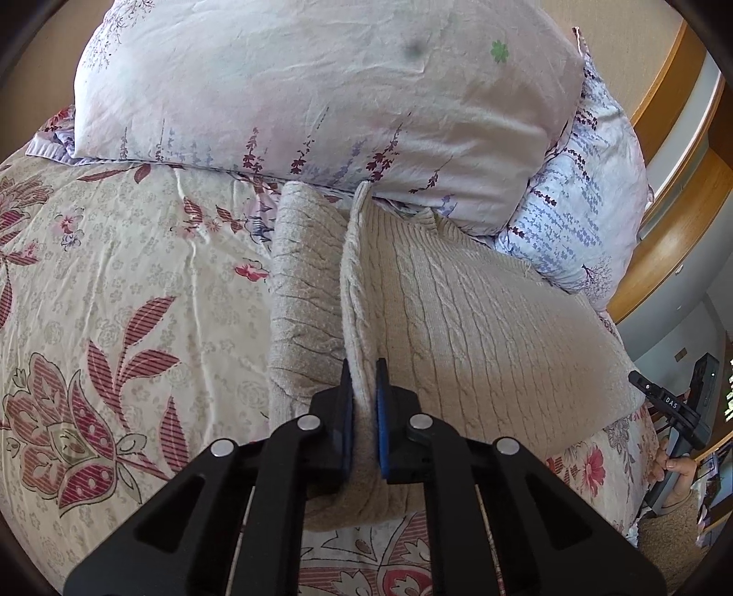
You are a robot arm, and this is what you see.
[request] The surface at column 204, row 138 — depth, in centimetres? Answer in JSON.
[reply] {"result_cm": 15.6}
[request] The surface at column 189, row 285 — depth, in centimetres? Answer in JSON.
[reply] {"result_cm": 13.1}
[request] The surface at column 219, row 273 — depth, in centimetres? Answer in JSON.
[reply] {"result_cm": 14.4}
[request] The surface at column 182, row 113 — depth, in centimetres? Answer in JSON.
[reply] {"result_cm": 13.4}
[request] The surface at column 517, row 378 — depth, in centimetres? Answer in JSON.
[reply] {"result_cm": 17.4}
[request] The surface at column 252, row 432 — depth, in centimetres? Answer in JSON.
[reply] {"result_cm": 10.5}
